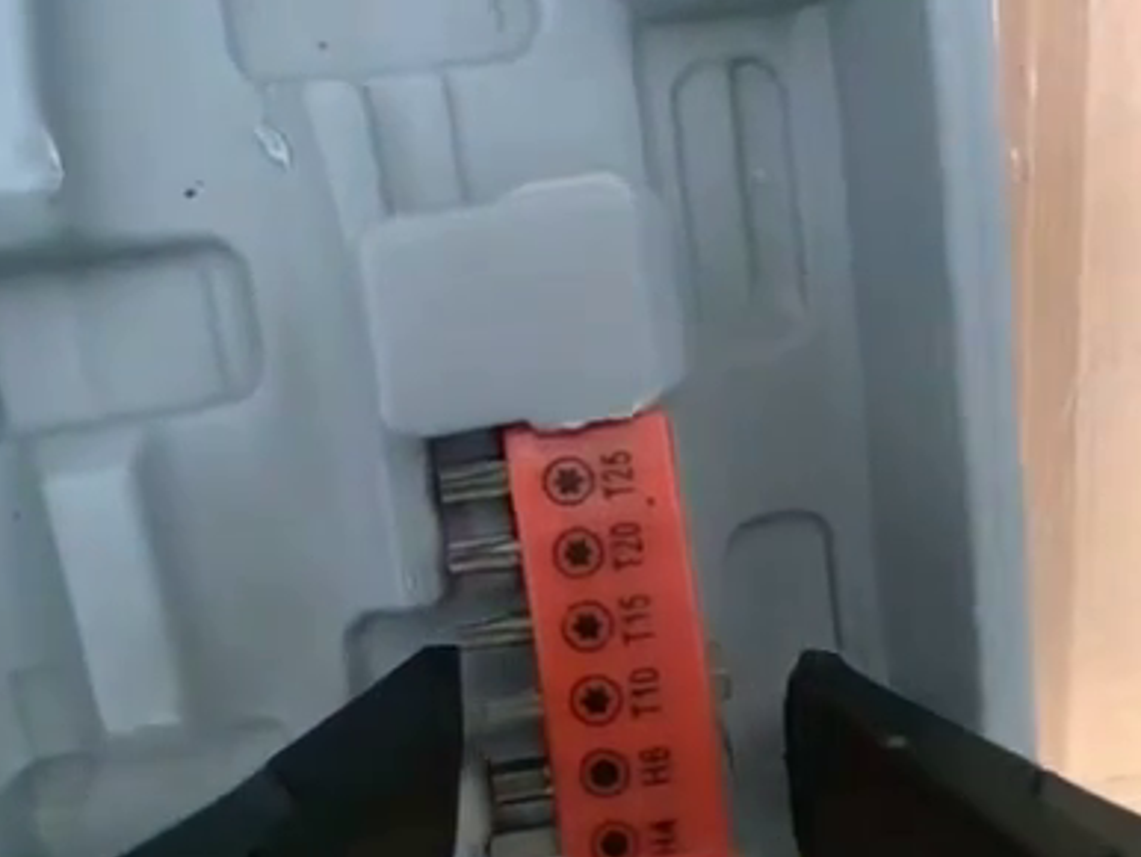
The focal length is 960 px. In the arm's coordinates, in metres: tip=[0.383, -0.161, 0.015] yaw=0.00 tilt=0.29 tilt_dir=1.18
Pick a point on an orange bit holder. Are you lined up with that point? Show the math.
Orange bit holder: pixel (634, 734)
Spot straight below the gripper: (634, 699)
Error right in the image ≈ -0.002 m
Error up in the image ≈ -0.001 m
Image right, in the arm's axes = (cos(yaw), sin(yaw)) = (cos(0.00), sin(0.00)) = (1.000, 0.000)
Image up, in the arm's axes = (-sin(yaw), cos(yaw)) = (0.000, 1.000)
Move = error right × image right + error up × image up = -0.002 × (1.000, 0.000) + (-0.001) × (0.000, 1.000) = (-0.002, -0.001) m
New position = tip + move = (0.383, -0.161) + (-0.002, -0.001) = (0.381, -0.162) m
Distance to move = √((-0.002)² + (-0.001)²) = 0.002 m
Lined up (within 0.02 m)? 0.002 < 0.02, so yes
